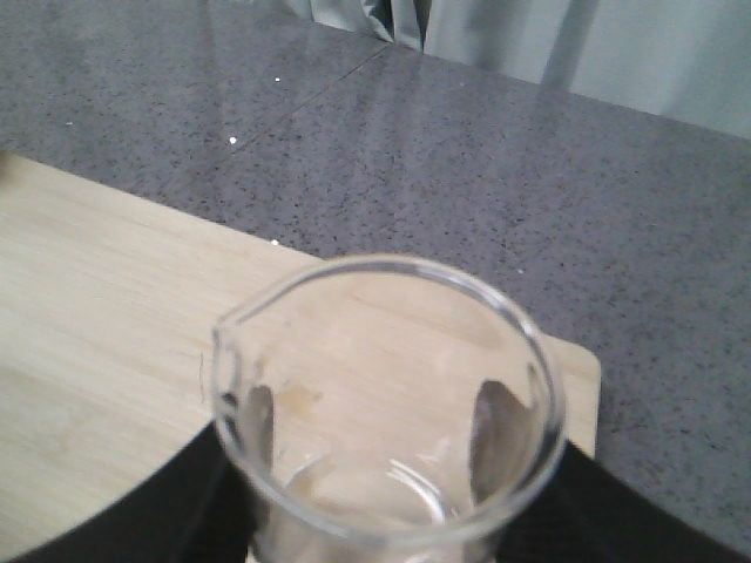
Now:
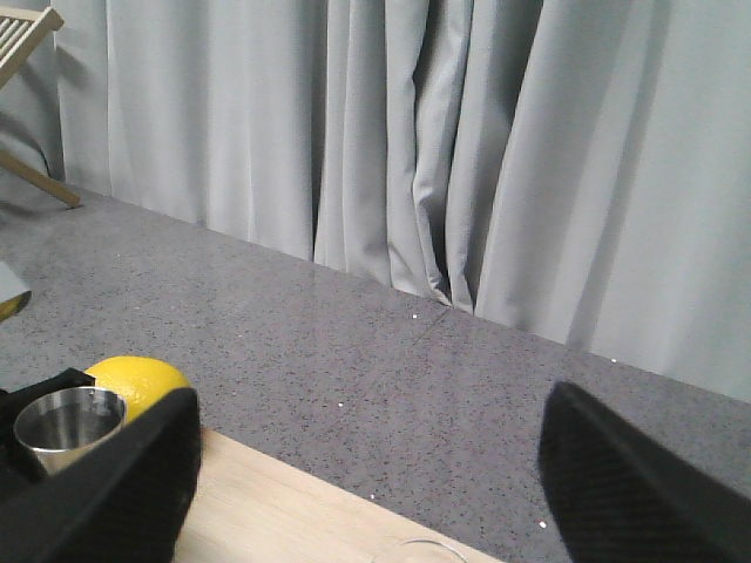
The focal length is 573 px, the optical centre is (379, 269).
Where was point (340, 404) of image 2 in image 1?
[232, 138]
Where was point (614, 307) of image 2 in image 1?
[607, 30]
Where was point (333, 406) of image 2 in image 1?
[221, 141]
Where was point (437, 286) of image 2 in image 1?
[373, 12]
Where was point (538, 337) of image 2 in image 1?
[505, 76]
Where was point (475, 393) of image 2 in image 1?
[425, 131]
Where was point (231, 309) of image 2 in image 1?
[77, 32]
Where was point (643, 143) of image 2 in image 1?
out of view
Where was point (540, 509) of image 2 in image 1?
[515, 254]
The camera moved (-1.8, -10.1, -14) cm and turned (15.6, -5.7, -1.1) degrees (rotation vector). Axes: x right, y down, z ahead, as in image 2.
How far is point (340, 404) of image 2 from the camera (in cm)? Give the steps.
Same point in image 1: (232, 138)
Lens distortion: small
With the camera's turn undone = (232, 138) rotated by (-15.6, 5.7, 1.1) degrees = (295, 295)
Parallax in y = 295 - 404 = -109 px
Pixels from centre = 295 - 269 = 26 px
Depth = (focal length × move down - pixels from centre × move ahead) / parallax = (573 × (-10.1) - 26 × (-14)) / (-109) = (-5787.3 - (-364)) / (-109) = -5423.3 / (-109) = 49.8 cm
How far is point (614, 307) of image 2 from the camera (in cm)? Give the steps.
Same point in image 1: (607, 30)
Lens distortion: small
With the camera's turn undone = (607, 30) rotated by (-15.6, 5.7, 1.1) degrees = (660, 197)
Parallax in y = 197 - 307 = -110 px
Pixels from centre = 197 - 269 = -72 px
Depth = (focal length × move down - pixels from centre × move ahead) / parallax = (573 × (-10.1) - (-72) × (-14)) / (-110) = (-5787.3 - 1008) / (-110) = -6795.3 / (-110) = 61.8 cm
